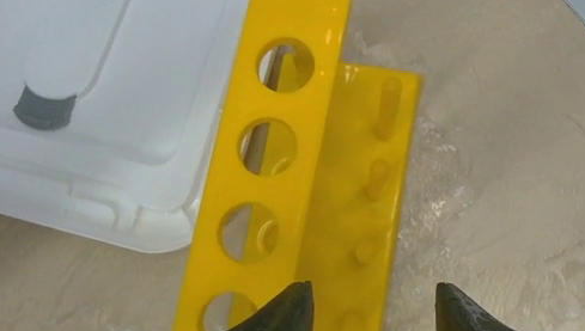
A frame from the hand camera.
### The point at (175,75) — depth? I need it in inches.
11.5 inches.

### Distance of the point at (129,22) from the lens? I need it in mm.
302 millimetres.

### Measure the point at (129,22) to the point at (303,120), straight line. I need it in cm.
15.5 centimetres.

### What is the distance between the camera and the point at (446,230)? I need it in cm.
26.7 centimetres.

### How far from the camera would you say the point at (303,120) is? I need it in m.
0.194 metres.

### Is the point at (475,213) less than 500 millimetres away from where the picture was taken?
Yes.

